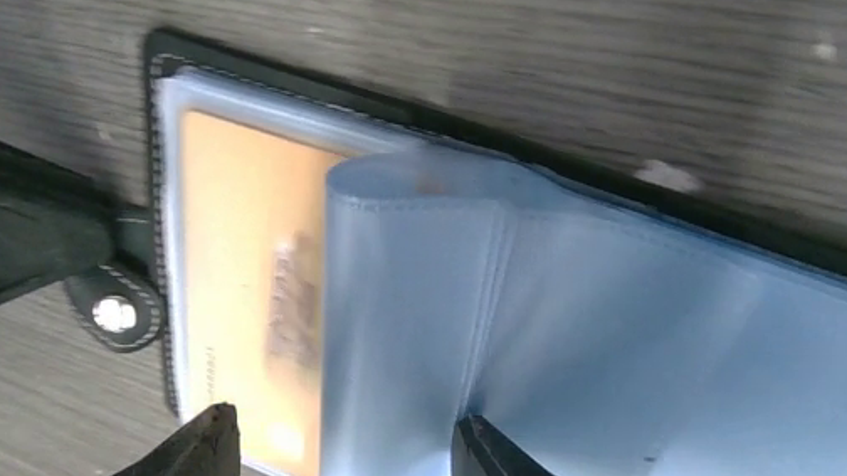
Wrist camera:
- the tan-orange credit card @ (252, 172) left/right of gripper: Left.
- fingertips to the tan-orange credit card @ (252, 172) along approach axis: 3 cm.
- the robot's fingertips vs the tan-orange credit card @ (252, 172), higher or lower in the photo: Lower.
